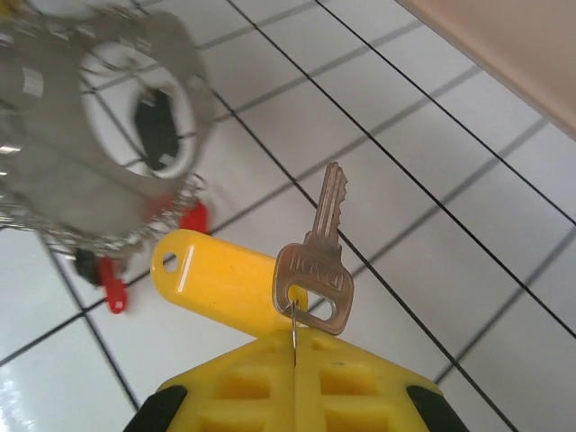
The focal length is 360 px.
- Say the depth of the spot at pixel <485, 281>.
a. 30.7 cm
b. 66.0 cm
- a
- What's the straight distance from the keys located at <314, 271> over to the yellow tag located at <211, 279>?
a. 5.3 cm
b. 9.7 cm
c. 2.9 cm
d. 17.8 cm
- c
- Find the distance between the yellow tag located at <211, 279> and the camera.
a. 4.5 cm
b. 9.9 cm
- b
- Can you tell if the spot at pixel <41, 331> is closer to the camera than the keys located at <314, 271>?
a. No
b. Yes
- a
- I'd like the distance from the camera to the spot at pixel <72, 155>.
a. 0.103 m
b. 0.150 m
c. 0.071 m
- b
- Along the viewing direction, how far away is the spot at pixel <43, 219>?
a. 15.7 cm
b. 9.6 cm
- a
